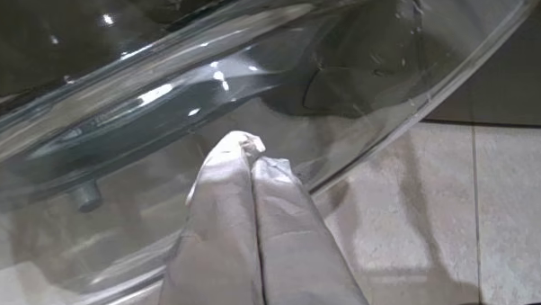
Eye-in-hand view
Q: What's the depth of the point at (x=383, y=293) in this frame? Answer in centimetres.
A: Approximately 74.9 cm.
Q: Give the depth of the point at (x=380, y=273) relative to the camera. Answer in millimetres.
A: Somewhere near 758 mm.
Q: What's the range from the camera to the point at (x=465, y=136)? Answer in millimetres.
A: 840 mm, roughly.
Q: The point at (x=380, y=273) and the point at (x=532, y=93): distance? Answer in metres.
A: ~0.288 m
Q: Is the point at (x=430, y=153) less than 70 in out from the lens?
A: yes
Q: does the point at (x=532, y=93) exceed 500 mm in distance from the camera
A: yes
